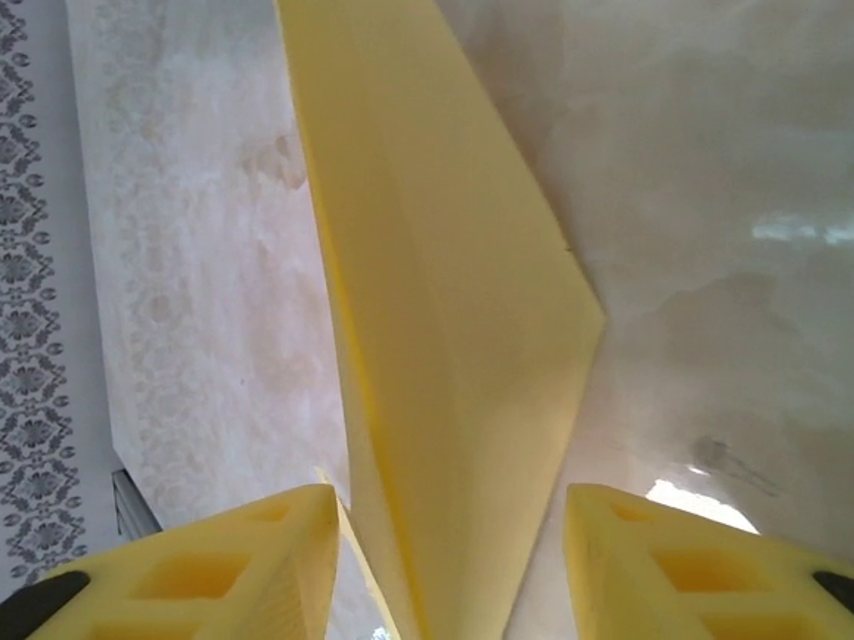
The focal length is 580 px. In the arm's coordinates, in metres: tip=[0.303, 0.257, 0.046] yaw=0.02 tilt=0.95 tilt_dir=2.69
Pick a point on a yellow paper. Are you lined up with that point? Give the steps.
Yellow paper: at (437, 477)
Where the gripper would land if it went straight down: (465, 506)
Offset right in the picture: about 0.005 m (as if seen from straight overhead; perspective puts the point's pixel left of the landing spot)
Offset up in the picture: about 0.009 m
Picture right, in the arm's axes = (cos(yaw), sin(yaw)) = (cos(0.02), sin(0.02)) = (1.000, 0.020)
Picture up, in the arm's axes = (-sin(yaw), cos(yaw)) = (-0.020, 1.000)
Move = offset right * picture right + offset up * picture up = 0.005 * (1.000, 0.020) + 0.009 * (-0.020, 1.000) = (0.005, 0.009) m
New position = tip + move = (0.303, 0.257) + (0.005, 0.009) = (0.308, 0.266) m
Distance to move = sqrt(0.005^2 + 0.009^2) = 0.010 m
Lined up (within 0.02 m)? 0.010 < 0.02, so yes
